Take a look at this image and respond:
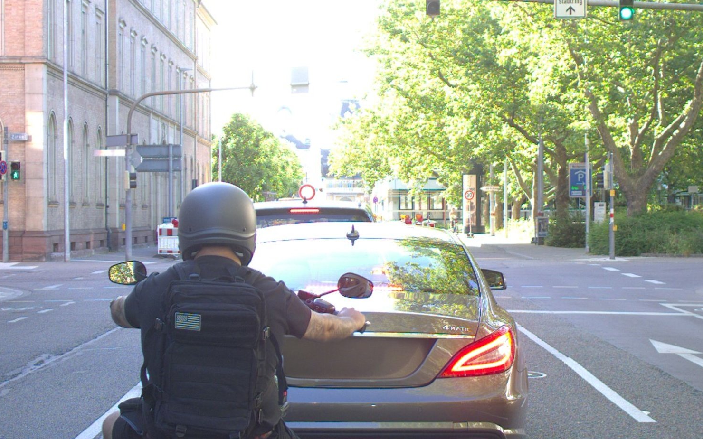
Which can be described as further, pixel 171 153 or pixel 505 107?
pixel 505 107

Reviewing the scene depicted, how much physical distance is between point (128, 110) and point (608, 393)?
48.5m

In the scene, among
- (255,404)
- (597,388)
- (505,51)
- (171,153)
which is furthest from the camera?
(505,51)

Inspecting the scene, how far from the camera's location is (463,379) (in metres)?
7.97

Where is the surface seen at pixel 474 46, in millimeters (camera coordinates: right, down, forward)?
(5357, -7490, 70874)

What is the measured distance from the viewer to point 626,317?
934 inches

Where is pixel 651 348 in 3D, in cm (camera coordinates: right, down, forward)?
(342, 146, 1853)

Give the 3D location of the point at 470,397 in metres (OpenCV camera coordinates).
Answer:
(0.58, 0.86, 7.91)

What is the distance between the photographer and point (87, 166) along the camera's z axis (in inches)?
2123

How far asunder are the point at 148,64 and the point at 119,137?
7209 millimetres

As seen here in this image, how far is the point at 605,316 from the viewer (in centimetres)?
2373

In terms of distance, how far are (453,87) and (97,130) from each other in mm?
25768

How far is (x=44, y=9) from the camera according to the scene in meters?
48.3

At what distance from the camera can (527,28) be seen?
58950 mm

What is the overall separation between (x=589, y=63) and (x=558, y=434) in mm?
46962

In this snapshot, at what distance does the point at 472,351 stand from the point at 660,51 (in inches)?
1708

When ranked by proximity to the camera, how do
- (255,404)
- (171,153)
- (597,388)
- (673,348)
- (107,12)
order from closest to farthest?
1. (255,404)
2. (597,388)
3. (673,348)
4. (107,12)
5. (171,153)

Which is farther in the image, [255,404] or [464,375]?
[464,375]

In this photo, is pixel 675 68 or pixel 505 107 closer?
pixel 675 68

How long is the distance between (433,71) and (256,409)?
233 feet

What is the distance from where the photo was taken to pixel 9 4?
4884cm

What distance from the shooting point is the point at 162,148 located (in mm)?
64822

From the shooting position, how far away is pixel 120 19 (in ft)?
198
